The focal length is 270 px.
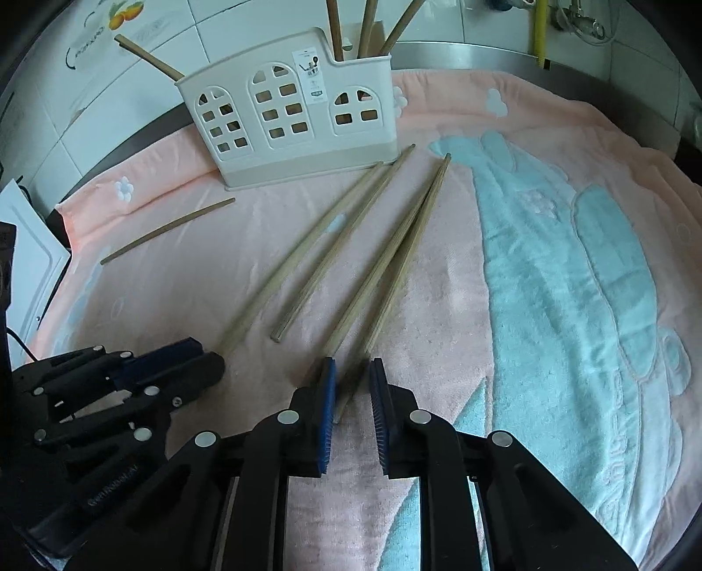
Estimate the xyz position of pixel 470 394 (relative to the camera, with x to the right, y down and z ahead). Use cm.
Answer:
(5.6, 4.5, 11.2)

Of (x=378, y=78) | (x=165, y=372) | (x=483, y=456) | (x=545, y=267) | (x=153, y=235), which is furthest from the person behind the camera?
(x=153, y=235)

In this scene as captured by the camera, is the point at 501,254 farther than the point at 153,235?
No

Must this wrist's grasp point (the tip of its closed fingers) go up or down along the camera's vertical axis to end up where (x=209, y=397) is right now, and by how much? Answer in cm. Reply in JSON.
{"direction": "down", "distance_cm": 1.9}

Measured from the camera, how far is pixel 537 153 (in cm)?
22.0

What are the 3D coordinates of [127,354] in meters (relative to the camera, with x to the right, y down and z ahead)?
(-0.123, 0.031, 0.109)

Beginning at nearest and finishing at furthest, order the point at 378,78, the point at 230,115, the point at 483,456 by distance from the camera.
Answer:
1. the point at 483,456
2. the point at 378,78
3. the point at 230,115

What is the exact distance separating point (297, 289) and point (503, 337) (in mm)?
121

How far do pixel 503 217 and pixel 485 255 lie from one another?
46 millimetres

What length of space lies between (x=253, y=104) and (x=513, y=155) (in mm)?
265

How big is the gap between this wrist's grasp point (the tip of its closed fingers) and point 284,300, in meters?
0.062

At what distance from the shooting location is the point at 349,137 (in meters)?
0.210

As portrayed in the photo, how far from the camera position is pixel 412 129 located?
272mm

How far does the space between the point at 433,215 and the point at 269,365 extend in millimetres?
147

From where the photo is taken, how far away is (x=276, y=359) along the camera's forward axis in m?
0.138

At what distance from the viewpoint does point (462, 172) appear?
0.209 m

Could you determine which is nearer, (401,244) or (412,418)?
(412,418)

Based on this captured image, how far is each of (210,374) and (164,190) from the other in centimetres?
32.5

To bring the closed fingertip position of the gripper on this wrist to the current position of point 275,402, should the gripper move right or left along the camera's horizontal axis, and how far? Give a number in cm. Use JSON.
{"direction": "left", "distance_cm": 3.8}

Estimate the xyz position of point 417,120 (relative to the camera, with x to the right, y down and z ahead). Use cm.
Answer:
(8.3, -22.1, 27.5)

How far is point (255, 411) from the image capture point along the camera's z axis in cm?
12.3

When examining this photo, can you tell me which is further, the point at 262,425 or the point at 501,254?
the point at 501,254

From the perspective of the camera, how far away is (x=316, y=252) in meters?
0.177

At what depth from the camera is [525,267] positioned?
0.466 feet

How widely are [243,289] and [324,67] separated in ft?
0.598

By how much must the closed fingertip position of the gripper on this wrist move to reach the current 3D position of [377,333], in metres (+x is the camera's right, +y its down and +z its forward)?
(0.012, -0.019, 0.007)

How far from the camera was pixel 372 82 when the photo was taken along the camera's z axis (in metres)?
0.167
